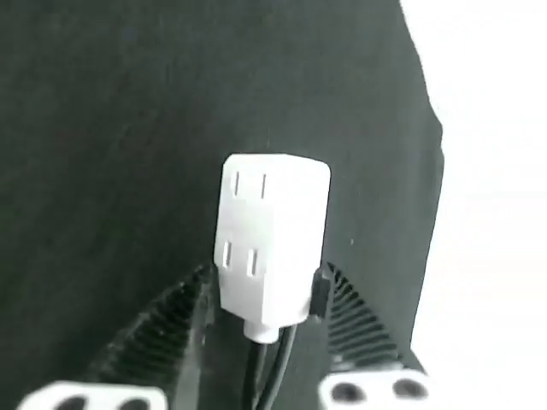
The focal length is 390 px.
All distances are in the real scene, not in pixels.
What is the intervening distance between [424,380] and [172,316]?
0.190 ft

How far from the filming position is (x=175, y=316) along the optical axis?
0.313 feet

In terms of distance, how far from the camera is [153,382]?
0.262 ft

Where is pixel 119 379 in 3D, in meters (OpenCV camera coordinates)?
(-0.030, 0.037, 0.079)

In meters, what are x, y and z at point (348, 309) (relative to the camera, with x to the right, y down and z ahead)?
(0.020, 0.028, 0.099)

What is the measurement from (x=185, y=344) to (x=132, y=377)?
0.53 inches

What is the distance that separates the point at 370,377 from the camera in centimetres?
7.7

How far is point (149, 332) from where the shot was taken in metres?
0.090

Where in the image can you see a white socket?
(274, 213)

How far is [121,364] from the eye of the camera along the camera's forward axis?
82 millimetres

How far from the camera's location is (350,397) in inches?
2.99

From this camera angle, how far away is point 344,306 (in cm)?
10.0

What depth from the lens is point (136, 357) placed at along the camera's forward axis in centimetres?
8.4
